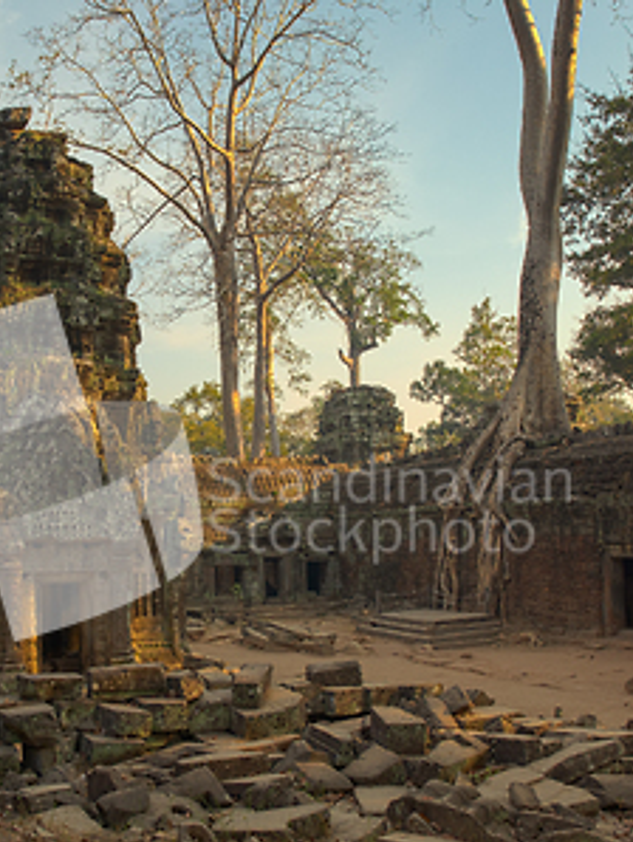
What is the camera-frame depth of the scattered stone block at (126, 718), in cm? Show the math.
Edge pixels: (95, 719), (152, 722)
Real size parallel to the image plane ≈ 40.0 cm
Size in the image = sqrt((152 - 95)^2 + (722 - 719)^2) = 57 px
Focal length ≈ 890 px
Distance = focal length * real size / size in the image = 890 * 40.0 / 57 = 624.6 cm
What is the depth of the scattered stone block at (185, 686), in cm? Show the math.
Edge pixels: (165, 686), (204, 686)
Real size parallel to the image plane ≈ 31.0 cm
Size in the image = 204 - 165 = 39 px
Distance = focal length * real size / size in the image = 890 * 31.0 / 39 = 707.4 cm
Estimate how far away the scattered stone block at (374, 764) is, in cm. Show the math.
Edge pixels: (342, 770), (406, 770)
Real size parallel to the image plane ≈ 40.9 cm
Size in the image = 406 - 342 = 64 px
Distance = focal length * real size / size in the image = 890 * 40.9 / 64 = 568.8 cm
